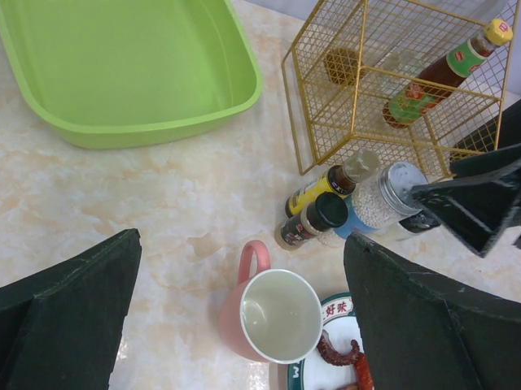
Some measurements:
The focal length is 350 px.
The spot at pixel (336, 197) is 10.5 cm above the table.
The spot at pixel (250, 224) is 0.0 cm above the table.
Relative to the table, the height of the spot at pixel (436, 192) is 20.0 cm.
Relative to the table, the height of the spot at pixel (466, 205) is 21.5 cm.
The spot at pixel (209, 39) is 2.7 cm above the table.
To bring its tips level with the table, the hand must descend 26.2 cm.
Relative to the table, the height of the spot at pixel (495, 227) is 22.7 cm.
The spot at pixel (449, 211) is 20.1 cm above the table.
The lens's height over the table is 39.7 cm.
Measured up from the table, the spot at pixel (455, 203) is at 20.9 cm.
